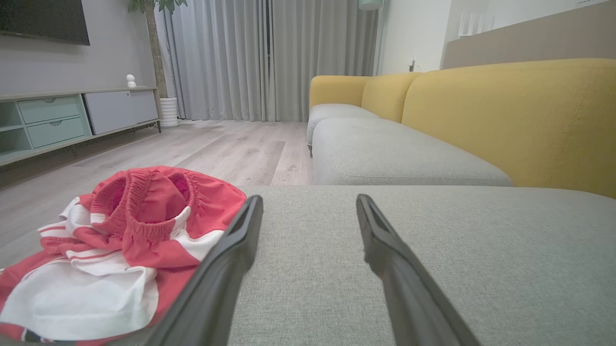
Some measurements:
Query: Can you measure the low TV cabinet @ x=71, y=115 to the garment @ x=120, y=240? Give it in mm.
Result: 2113 mm
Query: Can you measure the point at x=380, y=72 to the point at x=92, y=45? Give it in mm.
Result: 3138 mm
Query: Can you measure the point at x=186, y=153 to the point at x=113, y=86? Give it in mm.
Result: 1283 mm
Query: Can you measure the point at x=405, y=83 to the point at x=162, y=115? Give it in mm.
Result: 2736 mm
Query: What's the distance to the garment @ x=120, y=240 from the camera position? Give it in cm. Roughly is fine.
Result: 22 cm
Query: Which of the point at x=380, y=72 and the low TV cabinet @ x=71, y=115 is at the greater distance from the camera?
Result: The point at x=380, y=72
